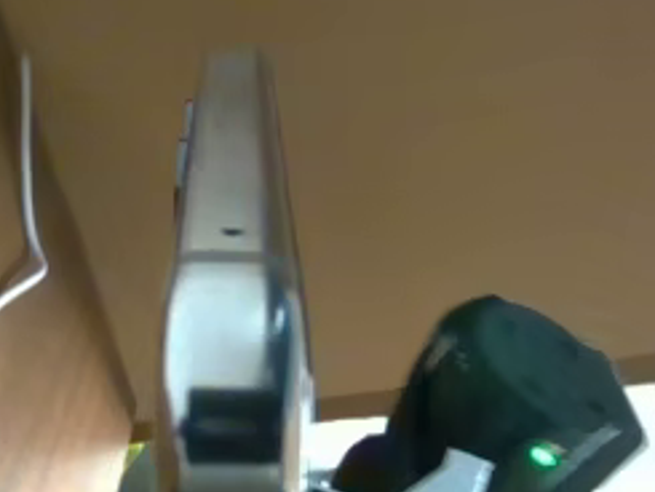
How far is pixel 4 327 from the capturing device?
0.68 m

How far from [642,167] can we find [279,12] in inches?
15.28

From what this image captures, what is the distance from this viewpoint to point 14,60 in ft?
2.79

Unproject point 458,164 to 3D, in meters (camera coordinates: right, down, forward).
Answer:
(0.128, -0.080, 0.895)

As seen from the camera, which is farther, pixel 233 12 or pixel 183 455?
pixel 233 12

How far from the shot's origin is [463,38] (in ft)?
2.78

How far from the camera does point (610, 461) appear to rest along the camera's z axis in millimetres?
290

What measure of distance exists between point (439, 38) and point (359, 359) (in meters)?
0.36

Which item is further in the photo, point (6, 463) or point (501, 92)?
point (501, 92)

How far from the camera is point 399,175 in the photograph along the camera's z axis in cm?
89.8

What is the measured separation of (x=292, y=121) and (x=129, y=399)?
0.38 m

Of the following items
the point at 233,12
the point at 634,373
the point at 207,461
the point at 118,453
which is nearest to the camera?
the point at 207,461

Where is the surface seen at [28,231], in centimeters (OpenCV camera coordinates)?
(-27.5, -1.4, 77.6)

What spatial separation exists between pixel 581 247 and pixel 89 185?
0.52 m

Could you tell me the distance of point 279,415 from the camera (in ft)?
0.21

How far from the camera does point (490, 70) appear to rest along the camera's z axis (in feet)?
2.82

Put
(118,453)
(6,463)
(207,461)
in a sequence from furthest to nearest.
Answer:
(118,453)
(6,463)
(207,461)

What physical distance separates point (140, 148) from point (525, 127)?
385 millimetres

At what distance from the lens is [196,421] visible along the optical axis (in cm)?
6.2

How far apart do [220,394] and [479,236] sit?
0.88 metres

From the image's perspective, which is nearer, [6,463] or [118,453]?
[6,463]

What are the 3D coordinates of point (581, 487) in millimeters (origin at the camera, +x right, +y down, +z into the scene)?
(84, 81, 293)

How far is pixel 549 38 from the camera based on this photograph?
33.44 inches
